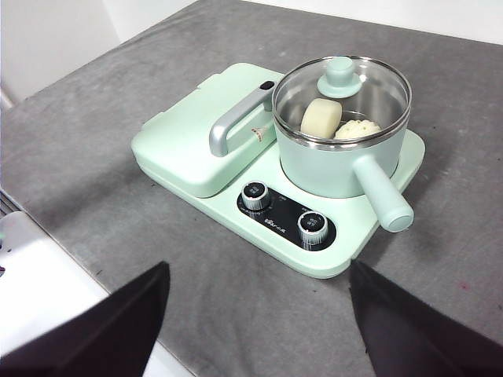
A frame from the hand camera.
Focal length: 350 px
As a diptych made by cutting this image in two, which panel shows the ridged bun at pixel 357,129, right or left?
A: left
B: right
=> B
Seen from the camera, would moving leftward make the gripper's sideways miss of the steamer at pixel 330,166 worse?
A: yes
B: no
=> A
